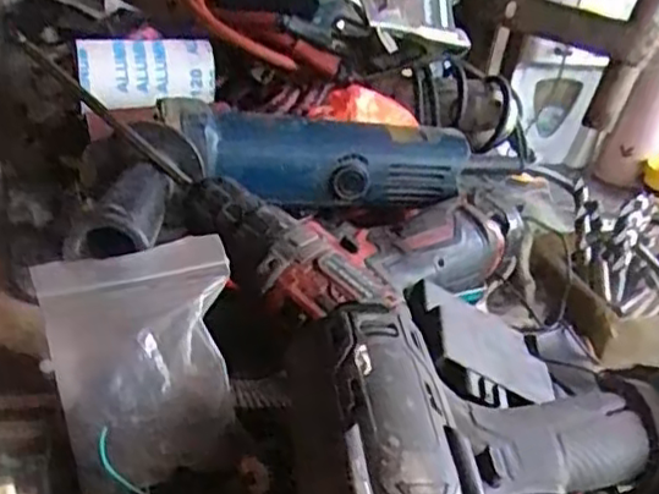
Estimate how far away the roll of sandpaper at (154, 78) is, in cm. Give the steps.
Edges: (77, 73), (215, 73)
Actual size ≈ 12.7 cm
Size in pixels = 215 - 77 = 138 px
Focal length ≈ 770 px
Distance from the camera = focal length · actual size / size in pixels = 770 · 12.7 / 138 = 70.9 cm
